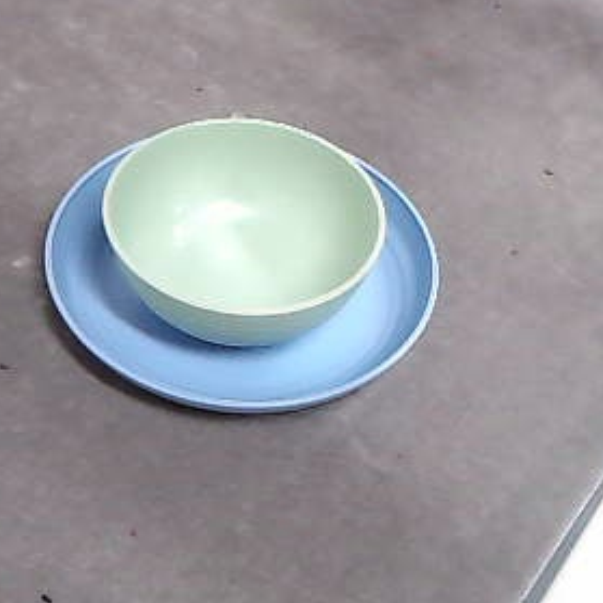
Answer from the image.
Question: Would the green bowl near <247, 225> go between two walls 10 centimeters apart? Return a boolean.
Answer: False

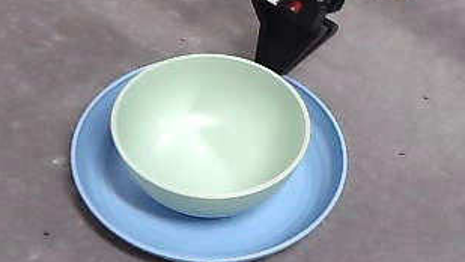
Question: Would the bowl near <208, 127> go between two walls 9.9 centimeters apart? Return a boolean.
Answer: False

